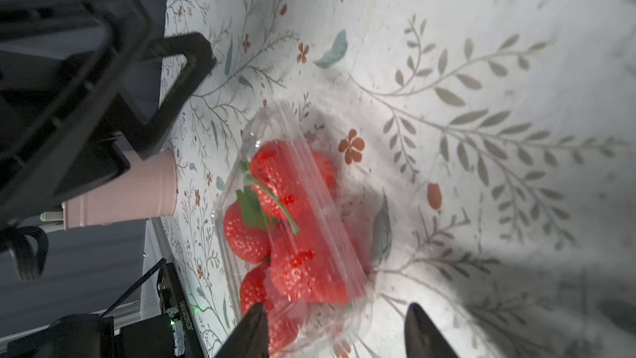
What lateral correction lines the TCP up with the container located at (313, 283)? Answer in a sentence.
The TCP must translate sideways to align with the container located at (313, 283), by 0.011m left.
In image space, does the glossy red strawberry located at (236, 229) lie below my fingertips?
No.
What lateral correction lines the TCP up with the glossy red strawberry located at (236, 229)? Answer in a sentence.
The TCP must translate sideways to align with the glossy red strawberry located at (236, 229), by 0.054m left.
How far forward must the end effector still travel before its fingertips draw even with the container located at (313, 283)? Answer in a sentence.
Only counting the approach direction, the container located at (313, 283) is forward of the fingertip plane by 0.019m.
